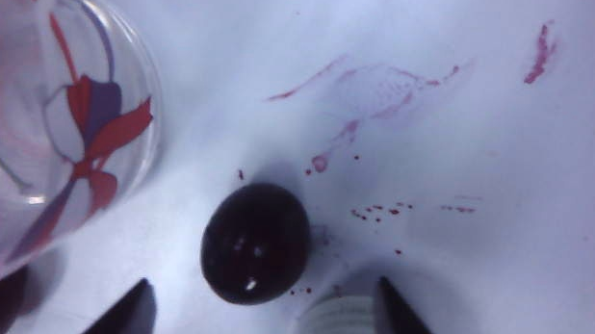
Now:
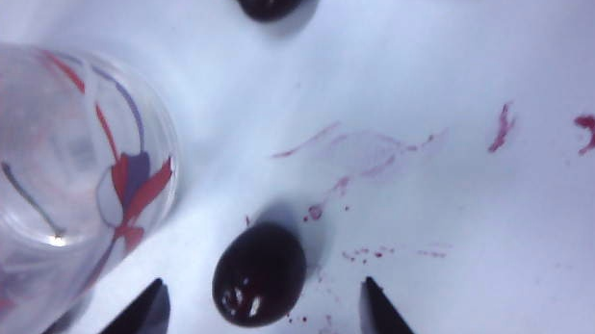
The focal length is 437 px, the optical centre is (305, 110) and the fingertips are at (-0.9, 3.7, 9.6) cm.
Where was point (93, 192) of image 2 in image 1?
[40, 111]
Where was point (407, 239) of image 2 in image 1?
[429, 192]
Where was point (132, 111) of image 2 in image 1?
[100, 36]
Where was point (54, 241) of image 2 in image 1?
out of view
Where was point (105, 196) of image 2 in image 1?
[57, 120]
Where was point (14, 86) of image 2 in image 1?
out of view
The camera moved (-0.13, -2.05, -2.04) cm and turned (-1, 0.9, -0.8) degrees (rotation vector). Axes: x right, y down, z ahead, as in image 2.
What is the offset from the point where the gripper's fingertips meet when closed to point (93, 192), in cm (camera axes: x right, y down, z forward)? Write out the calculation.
Same point in image 1: (40, 111)
Lens distortion: small
With the camera's turn undone = (40, 111) rotated by (1, -0.9, 0.8) degrees = (31, 100)
Disparity in y = 100 − 192 = -92 px
Pixels from centre = 100 − 110 = -10 px
Depth = (focal length × move down − pixels from centre × move ahead) / disparity = (437 × (-2.05) − (-10) × (-2.04)) / (-92) = (-895.85 − 20.4) / (-92) = -916.25 / (-92) = 10.0 cm
Right of the camera = (x − centre x) × depth / focal length = (93 − 305) × 10.0 / 437 = -4.9 cm
Down from the camera = (y − centre y) × depth / focal length = (192 − 110) × 10.0 / 437 = 1.9 cm
From the fingertips = (right, down, depth) − fingertips = (-4.9, 1.9, 10.0) − (-0.9, 3.7, 9.6) = (-4.0, -1.8, 0.4) cm
Between the fingers? maybe
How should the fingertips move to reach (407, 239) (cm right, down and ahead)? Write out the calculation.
Same point in image 1: (429, 192)
Lens distortion: small
With the camera's turn undone = (429, 192) rotated by (1, -0.9, 0.8) degrees = (420, 185)
Disparity in y = 185 − 239 = -54 px
Pixels from centre = 185 − 110 = 75 px
Depth = (focal length × move down − pixels from centre × move ahead) / disparity = (437 × (-2.05) − 75 × (-2.04)) / (-54) = (-895.85 − (-153)) / (-54) = -742.85 / (-54) = 13.8 cm
Right of the camera = (x − centre x) × depth / focal length = (407 − 305) × 13.8 / 437 = 3.2 cm
Down from the camera = (y − centre y) × depth / focal length = (239 − 110) × 13.8 / 437 = 4.1 cm
From the fingertips = (right, down, depth) − fingertips = (3.2, 4.1, 13.8) − (-0.9, 3.7, 9.6) = (4.1, 0.4, 4.2) cm
Between the fingers? no
